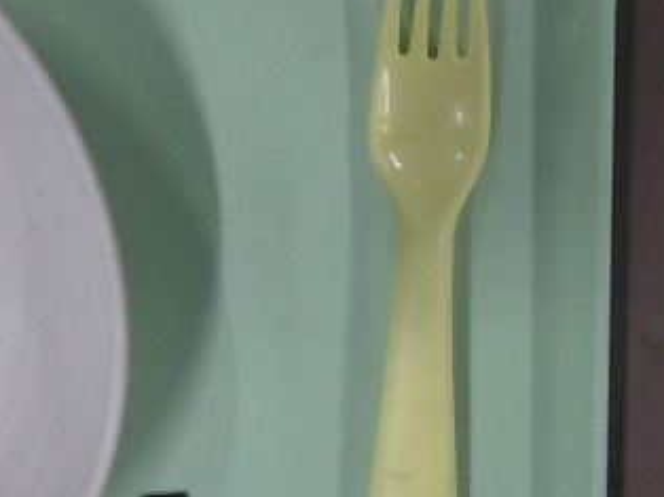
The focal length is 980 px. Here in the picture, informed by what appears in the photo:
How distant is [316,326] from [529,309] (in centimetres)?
4.7

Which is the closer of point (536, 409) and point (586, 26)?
point (586, 26)

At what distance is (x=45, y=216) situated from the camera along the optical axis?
207mm

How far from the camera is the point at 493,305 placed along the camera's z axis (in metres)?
0.217

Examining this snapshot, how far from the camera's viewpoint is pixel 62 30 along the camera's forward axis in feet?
0.677

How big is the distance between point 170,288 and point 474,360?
2.72 inches

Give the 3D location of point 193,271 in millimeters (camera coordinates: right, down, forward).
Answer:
(-30, 5, 218)

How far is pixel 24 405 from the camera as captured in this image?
0.221 meters

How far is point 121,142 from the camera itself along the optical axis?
0.695ft

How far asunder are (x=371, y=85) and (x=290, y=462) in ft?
0.285

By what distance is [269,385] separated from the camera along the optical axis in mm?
224

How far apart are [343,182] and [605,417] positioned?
0.251 feet

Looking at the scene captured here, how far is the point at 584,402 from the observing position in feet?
0.719

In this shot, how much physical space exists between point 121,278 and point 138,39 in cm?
5.0

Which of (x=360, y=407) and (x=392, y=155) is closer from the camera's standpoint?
(x=392, y=155)

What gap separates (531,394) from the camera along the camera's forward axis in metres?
0.221

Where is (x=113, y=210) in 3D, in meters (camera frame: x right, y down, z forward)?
(-0.047, -0.008, 0.216)

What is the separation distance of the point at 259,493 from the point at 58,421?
1.87 inches

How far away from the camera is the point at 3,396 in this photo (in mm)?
222

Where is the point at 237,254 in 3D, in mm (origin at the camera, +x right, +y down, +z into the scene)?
(-20, 1, 217)
